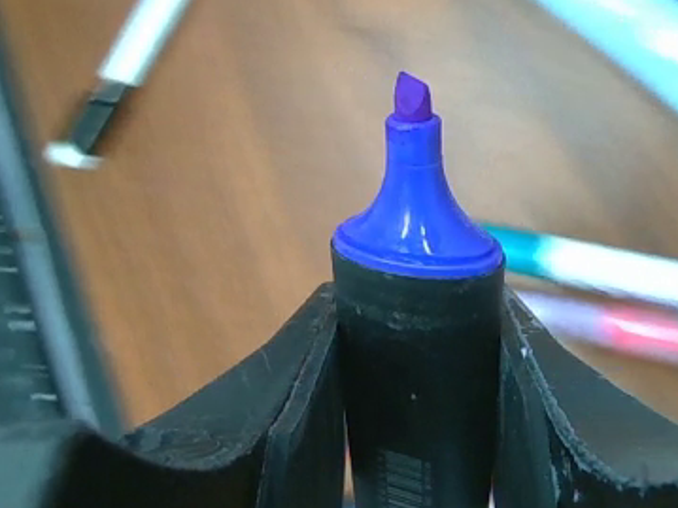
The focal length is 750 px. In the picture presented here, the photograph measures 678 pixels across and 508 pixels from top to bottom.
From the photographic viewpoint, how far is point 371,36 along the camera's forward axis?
0.244 metres

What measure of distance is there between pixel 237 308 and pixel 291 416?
0.195 metres

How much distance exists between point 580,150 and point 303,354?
5.43 inches

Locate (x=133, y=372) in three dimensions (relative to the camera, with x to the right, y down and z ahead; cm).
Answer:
(-8.0, 4.6, 30.5)

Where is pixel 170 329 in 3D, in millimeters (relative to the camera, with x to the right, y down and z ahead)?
(-63, 28, 294)

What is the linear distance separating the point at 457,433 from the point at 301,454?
0.158 ft

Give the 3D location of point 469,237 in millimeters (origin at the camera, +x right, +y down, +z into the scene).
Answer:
(19, -3, 109)

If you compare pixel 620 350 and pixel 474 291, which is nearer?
pixel 474 291

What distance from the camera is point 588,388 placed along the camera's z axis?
91 mm

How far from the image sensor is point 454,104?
0.231m

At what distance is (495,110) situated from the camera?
22.4 centimetres

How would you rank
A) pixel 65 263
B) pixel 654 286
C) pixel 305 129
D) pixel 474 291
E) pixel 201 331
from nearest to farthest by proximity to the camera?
pixel 474 291
pixel 654 286
pixel 305 129
pixel 201 331
pixel 65 263

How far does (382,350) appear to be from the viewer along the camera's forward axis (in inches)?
4.50

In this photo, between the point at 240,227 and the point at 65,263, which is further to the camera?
the point at 65,263

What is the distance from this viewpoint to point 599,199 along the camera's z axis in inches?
8.26

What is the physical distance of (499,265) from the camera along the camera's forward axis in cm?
11.0

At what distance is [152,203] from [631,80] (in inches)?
7.22

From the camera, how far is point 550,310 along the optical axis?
0.689 feet

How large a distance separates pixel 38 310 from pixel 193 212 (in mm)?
95

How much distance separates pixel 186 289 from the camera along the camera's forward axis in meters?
0.289

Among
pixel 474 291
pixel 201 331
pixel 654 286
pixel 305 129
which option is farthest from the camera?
pixel 201 331

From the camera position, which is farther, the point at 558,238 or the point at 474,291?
the point at 558,238

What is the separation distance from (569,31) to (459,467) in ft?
0.468
